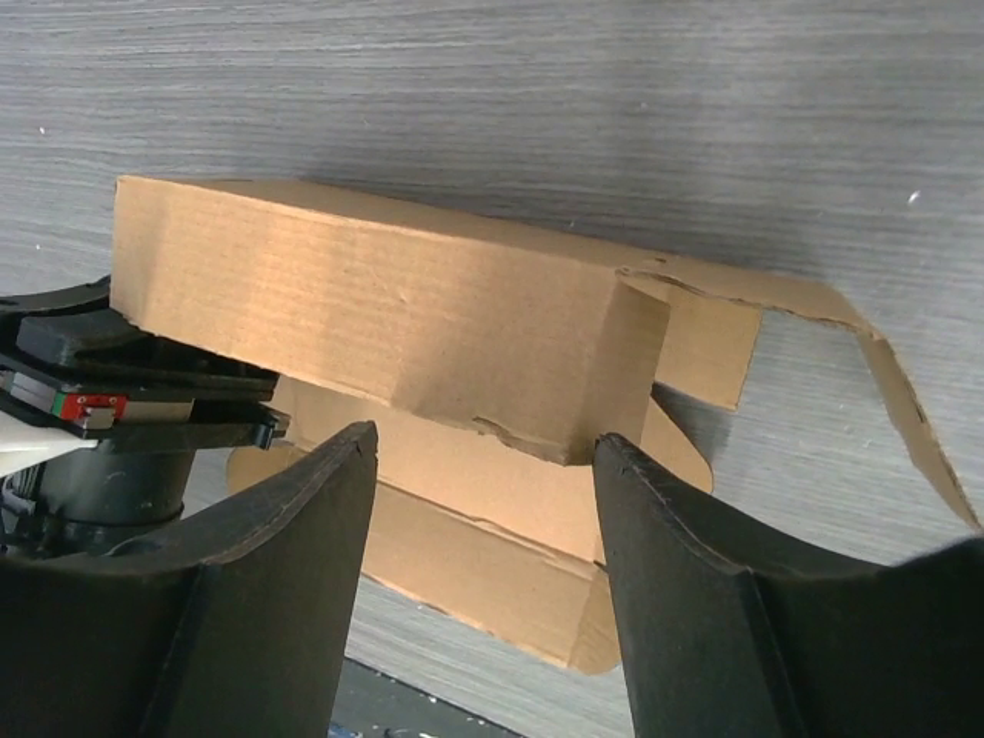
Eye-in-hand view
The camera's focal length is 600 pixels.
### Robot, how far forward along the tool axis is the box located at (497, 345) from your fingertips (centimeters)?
About 2 centimetres, forward only.

